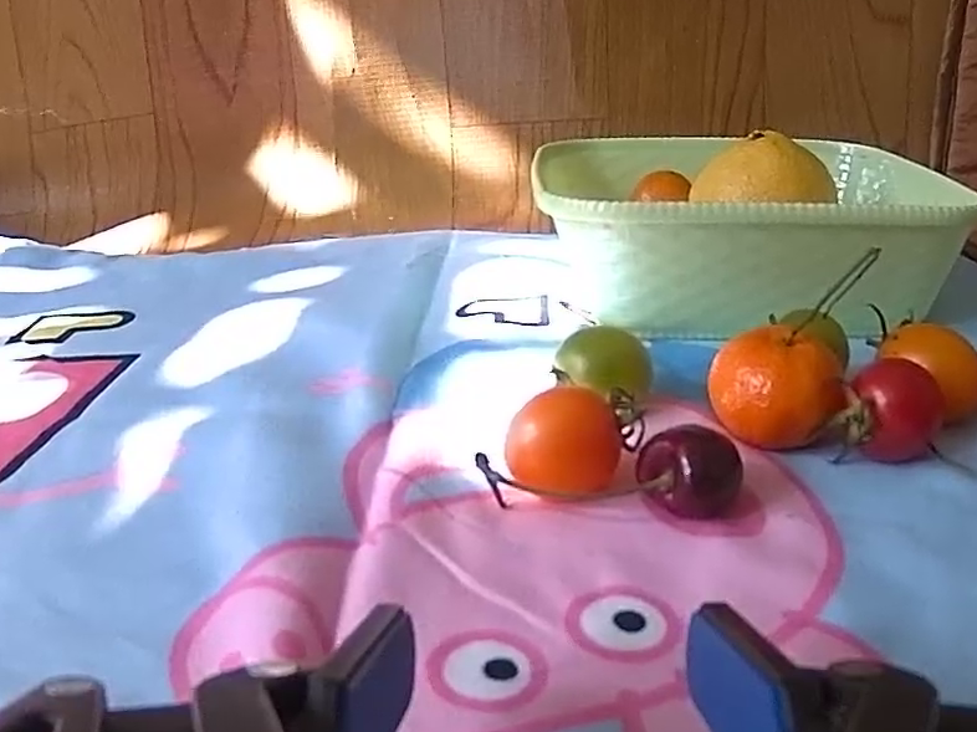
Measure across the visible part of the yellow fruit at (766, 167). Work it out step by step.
True size: about 5.5 cm
Edge pixels: (702, 167), (827, 167)
Size in the image = 827 - 702 = 125 px
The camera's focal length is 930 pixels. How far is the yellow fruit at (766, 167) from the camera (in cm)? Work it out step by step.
Depth = focal length * true size / size in the image = 930 * 5.5 / 125 = 40.9 cm
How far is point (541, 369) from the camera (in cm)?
31.9
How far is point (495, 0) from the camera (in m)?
0.473
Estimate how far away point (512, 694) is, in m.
0.182
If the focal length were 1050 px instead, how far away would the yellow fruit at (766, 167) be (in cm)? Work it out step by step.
Depth = focal length * true size / size in the image = 1050 * 5.5 / 125 = 46.2 cm
